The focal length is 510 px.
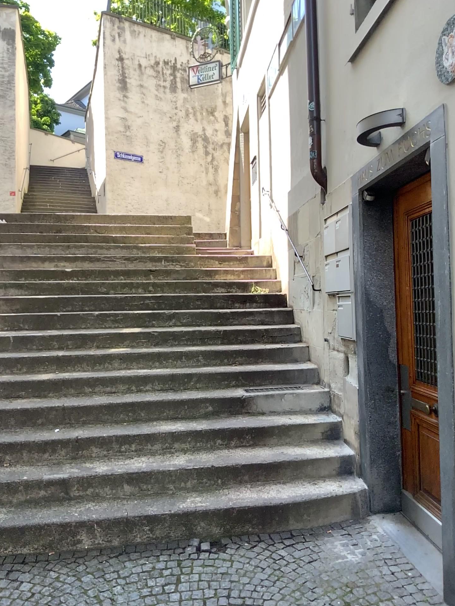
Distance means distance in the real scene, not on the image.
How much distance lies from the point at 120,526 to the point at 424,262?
2380mm

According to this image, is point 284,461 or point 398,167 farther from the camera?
point 284,461

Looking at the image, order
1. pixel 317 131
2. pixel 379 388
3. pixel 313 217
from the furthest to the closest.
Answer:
pixel 313 217 > pixel 317 131 > pixel 379 388

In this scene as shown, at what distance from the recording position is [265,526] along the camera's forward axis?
3140 millimetres

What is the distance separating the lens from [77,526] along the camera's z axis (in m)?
3.01

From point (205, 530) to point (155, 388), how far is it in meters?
1.40

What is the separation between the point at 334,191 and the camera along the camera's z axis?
12.8ft

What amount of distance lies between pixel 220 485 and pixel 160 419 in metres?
0.77

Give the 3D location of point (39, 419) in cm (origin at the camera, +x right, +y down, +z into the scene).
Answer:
(-139, 86, 377)

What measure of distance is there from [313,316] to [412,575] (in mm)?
2426

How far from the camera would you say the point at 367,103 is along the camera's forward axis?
3.15 meters

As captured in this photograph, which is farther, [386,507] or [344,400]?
[344,400]

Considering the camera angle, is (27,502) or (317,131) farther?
(317,131)

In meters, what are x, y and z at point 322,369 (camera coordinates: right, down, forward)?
(0.81, 0.57, 4.34)

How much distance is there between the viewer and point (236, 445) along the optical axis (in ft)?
12.1

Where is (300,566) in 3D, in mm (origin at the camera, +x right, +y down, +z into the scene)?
(397, 1424, 2741)

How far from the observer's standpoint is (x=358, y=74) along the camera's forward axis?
3333 millimetres

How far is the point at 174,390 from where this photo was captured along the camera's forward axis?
4.19 metres

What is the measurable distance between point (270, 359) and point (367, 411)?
1400 mm

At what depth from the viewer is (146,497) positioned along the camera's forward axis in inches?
126

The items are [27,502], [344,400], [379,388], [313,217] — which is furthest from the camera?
[313,217]

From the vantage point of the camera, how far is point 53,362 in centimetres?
438

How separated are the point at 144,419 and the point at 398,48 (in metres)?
2.97
